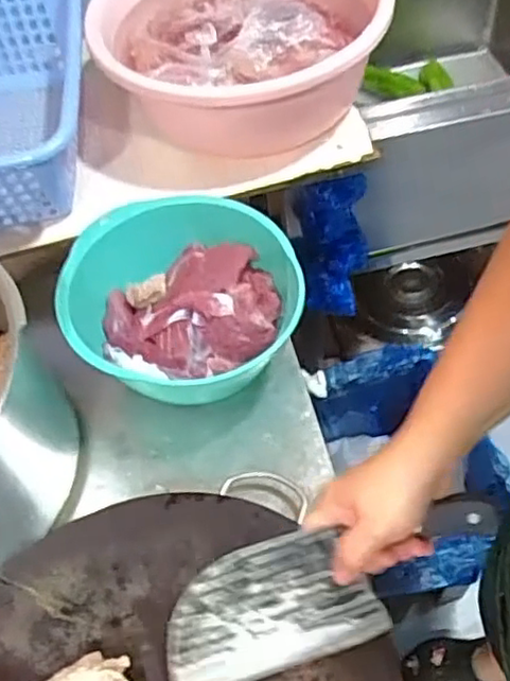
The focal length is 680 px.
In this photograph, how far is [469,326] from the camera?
42.2 centimetres

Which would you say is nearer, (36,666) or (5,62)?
(36,666)

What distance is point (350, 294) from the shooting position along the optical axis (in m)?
1.006

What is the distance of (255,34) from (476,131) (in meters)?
0.294

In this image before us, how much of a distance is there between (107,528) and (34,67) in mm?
598

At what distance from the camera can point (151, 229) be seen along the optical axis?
68.9 cm

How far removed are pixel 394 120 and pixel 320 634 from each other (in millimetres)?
575

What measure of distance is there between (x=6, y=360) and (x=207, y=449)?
0.666 feet

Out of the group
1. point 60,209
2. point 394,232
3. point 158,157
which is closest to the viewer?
point 60,209

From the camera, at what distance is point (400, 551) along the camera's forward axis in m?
0.453

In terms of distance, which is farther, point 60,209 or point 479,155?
point 479,155

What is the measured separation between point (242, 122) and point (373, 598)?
0.473 m

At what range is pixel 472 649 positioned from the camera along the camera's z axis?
1086 mm

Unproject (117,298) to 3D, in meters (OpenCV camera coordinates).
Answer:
(-0.132, -0.040, 0.677)

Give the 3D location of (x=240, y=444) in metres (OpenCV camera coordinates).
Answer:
(-0.013, 0.098, 0.639)

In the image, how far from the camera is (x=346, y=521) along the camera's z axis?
1.488 feet

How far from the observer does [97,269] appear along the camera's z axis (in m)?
0.704

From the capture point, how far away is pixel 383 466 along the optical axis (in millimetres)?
442

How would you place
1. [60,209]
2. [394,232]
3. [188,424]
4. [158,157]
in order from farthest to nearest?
1. [394,232]
2. [158,157]
3. [60,209]
4. [188,424]

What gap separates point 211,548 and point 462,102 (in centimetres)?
58.9

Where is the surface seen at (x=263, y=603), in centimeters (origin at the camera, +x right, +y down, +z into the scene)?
(0.6, 18.3, 46.9)

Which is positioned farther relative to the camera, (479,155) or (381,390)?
(381,390)

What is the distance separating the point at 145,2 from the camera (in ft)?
2.678
